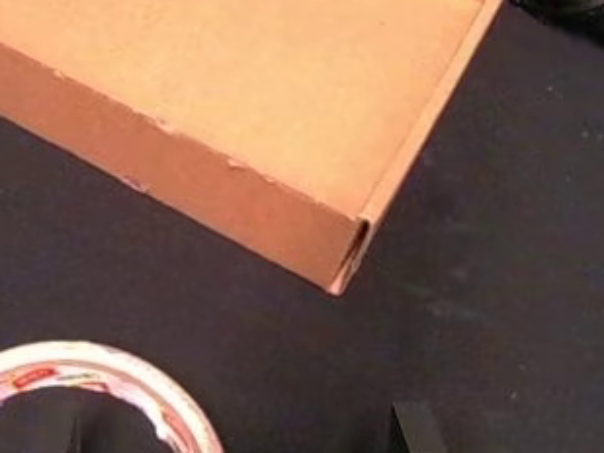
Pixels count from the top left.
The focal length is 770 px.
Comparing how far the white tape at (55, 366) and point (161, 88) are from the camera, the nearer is the white tape at (55, 366).
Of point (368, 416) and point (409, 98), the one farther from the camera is point (409, 98).
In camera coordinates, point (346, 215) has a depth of 22.8cm.
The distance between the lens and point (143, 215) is 26.0cm.
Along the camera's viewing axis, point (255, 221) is 24.9cm out.
